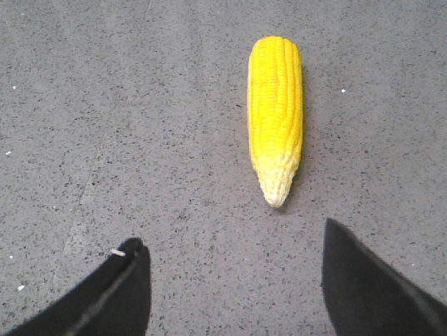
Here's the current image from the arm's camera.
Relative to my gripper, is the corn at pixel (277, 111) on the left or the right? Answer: right
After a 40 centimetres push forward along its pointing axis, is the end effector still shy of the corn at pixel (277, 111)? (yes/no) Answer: no
